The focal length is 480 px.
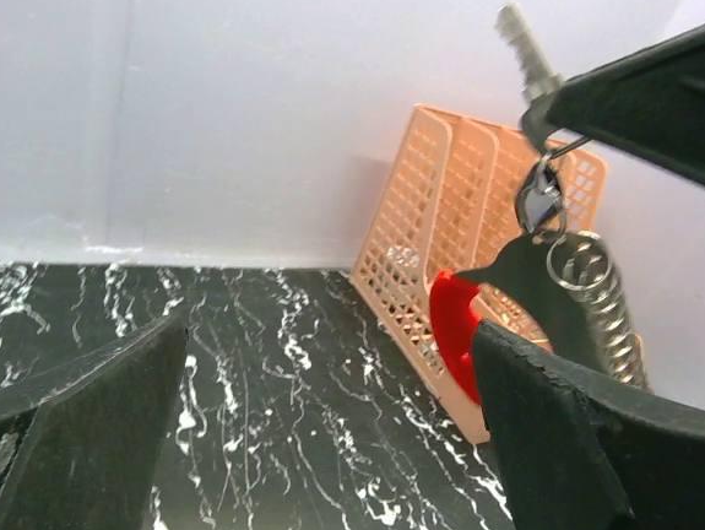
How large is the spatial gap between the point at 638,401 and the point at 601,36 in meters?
0.867

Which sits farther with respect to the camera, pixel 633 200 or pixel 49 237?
pixel 633 200

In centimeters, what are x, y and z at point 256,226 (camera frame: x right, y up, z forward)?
(-13.8, 5.5, 68.9)

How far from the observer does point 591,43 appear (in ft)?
2.553

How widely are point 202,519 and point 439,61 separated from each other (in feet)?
2.050

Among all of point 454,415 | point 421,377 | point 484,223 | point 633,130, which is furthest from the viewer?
point 484,223

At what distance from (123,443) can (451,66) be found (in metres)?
0.700

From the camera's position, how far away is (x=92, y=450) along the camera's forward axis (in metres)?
0.090

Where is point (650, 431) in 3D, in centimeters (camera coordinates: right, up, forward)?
(4.1, -2.3, 6.7)

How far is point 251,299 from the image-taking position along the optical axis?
62.1 cm

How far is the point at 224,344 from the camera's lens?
53.5cm

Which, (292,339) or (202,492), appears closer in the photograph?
(202,492)

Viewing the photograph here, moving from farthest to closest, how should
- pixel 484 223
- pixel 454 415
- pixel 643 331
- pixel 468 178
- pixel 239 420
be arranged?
pixel 643 331 > pixel 484 223 > pixel 468 178 > pixel 454 415 > pixel 239 420

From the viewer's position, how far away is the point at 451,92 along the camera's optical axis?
2.352 ft

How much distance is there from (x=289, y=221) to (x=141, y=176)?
0.712ft

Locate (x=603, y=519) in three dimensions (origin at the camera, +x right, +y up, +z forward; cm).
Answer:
(4.0, -4.1, 7.8)

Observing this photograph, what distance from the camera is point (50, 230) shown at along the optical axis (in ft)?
1.836

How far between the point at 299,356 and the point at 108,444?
0.468 metres

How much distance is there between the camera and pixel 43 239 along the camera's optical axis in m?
0.559

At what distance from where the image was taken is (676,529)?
0.064m

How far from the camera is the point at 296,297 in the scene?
659mm

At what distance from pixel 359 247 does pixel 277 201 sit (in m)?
0.168

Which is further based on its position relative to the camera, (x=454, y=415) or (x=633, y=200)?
(x=633, y=200)
